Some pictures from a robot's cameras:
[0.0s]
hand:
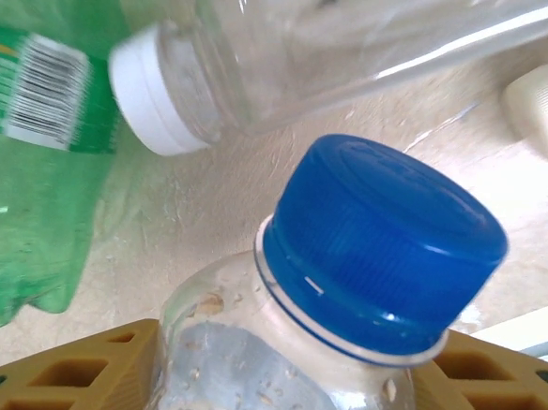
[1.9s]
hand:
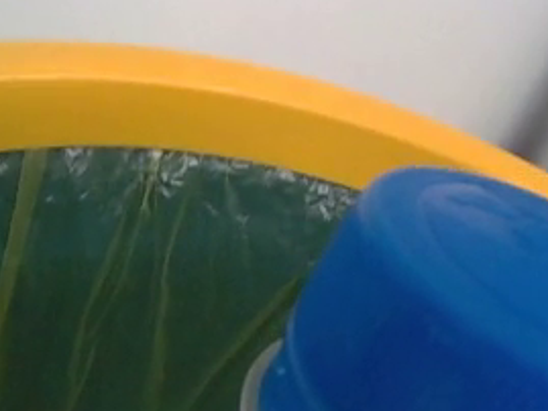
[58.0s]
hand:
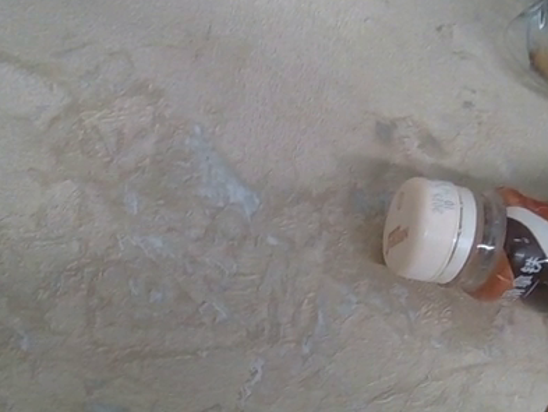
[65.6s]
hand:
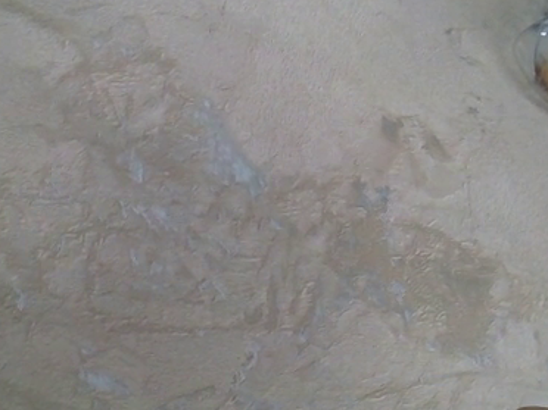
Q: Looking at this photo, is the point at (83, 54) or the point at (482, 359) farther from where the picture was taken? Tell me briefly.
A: Farther: the point at (482, 359)
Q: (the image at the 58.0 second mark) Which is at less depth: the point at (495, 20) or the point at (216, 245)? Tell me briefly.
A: The point at (216, 245) is nearer.
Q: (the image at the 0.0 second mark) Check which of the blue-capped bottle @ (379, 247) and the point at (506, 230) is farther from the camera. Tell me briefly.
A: That's the point at (506, 230).
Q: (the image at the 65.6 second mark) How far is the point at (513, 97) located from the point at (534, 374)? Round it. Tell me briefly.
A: roughly 11 cm
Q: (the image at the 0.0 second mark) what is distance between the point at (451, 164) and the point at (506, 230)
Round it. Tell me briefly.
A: It comes to 4 cm.
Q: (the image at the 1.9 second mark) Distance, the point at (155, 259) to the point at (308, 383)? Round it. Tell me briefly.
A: Somewhere around 13 cm.
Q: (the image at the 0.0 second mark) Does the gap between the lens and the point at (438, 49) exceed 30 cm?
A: no
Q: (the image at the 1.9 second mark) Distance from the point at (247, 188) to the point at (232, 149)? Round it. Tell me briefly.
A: About 1 cm, straight-line.
